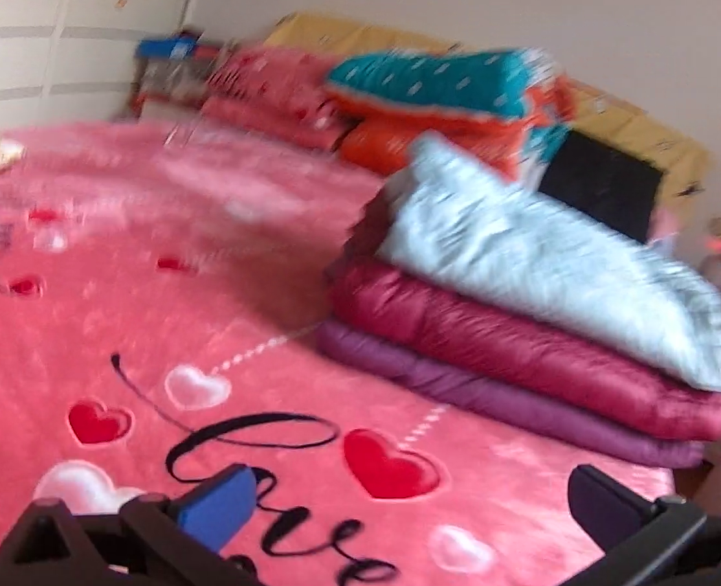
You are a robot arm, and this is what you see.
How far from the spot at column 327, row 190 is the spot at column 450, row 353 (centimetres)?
75.8
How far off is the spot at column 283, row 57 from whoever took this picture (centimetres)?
158.5
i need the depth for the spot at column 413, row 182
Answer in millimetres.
479
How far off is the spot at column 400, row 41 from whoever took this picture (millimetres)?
1768
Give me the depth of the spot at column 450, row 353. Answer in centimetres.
44.9
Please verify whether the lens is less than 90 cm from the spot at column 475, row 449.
yes
